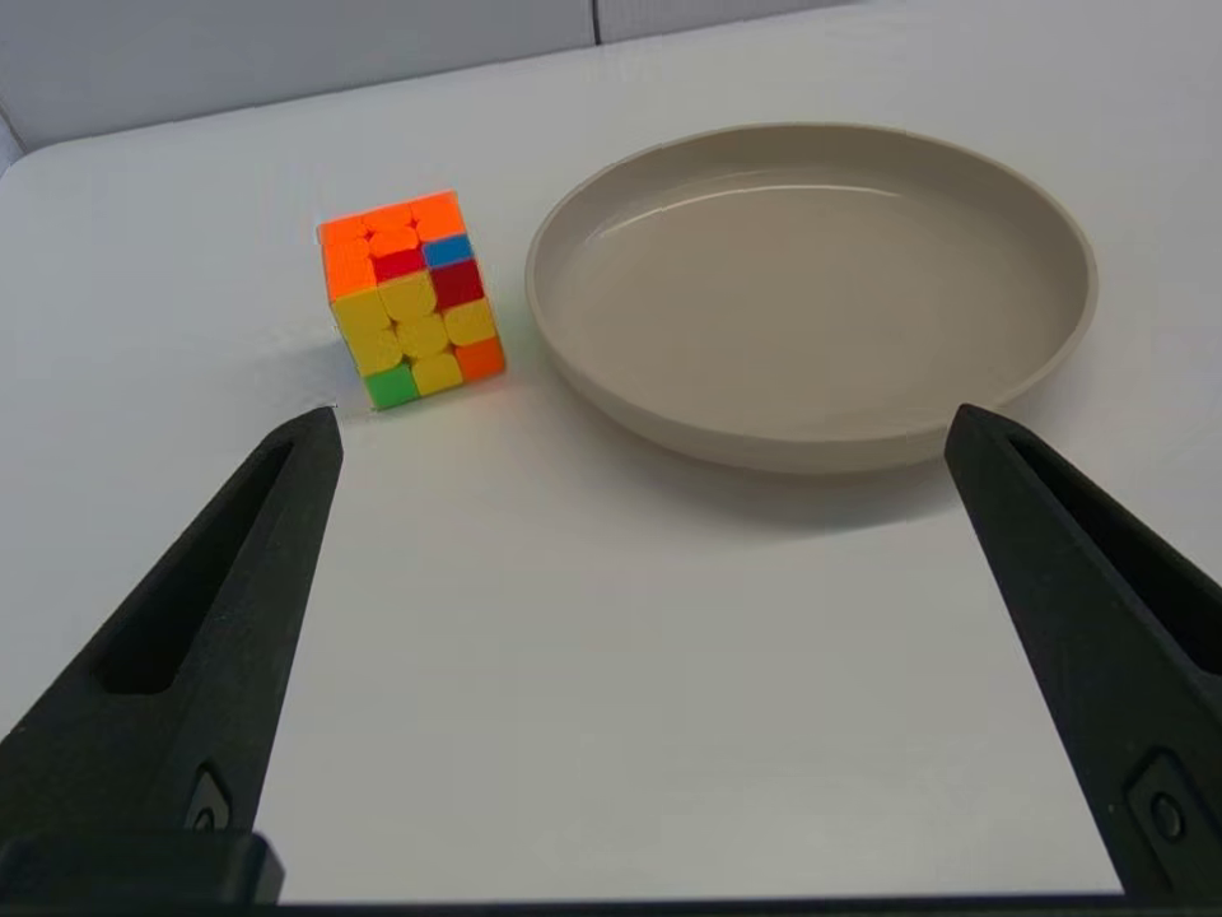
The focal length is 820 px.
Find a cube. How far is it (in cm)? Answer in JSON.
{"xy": [413, 313], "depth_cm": 30.4}
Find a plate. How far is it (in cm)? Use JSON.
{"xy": [803, 282], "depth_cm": 34.5}
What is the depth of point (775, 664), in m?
0.233
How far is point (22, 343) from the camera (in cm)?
39.3
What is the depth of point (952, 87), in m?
0.463
